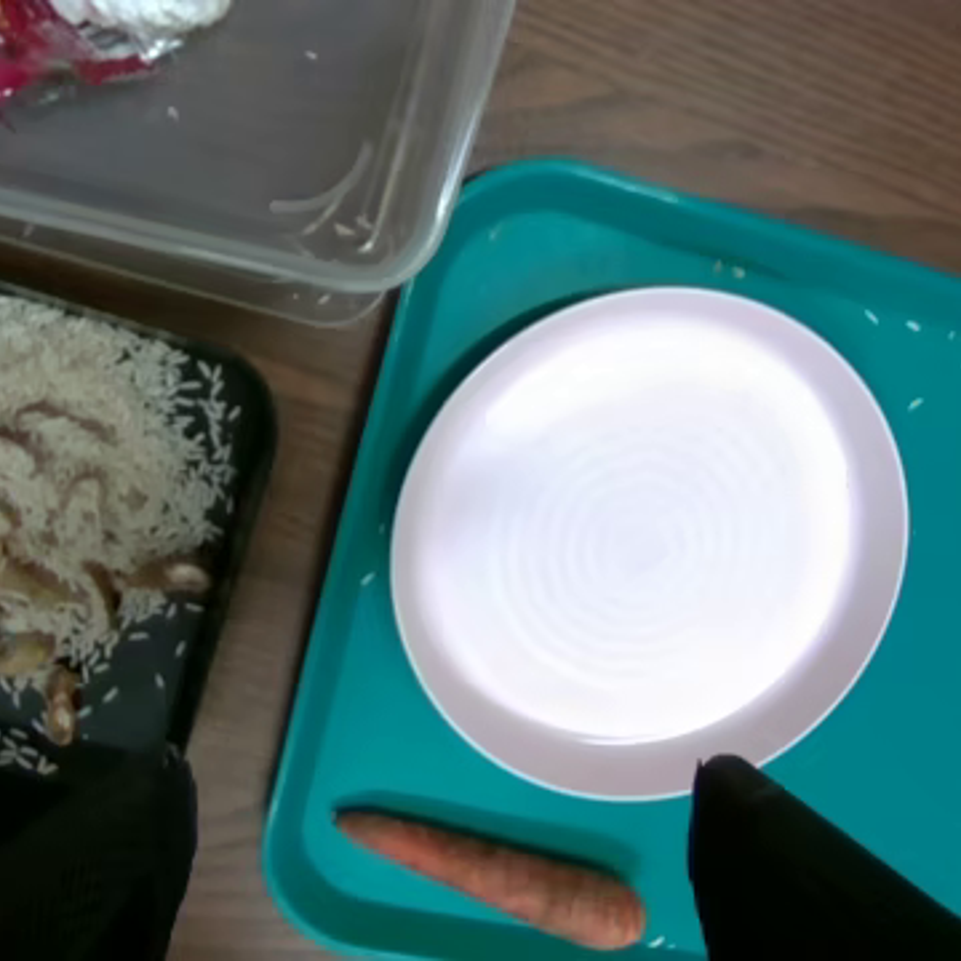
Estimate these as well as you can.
In image terms, the vertical direction the carrot must move to reach the pale round plate located at (647,556) is up.
For it to be horizontally centred in the picture, the pale round plate located at (647,556) would have to travel to the left.
Direction to move the gripper sideways, toward the carrot: right.
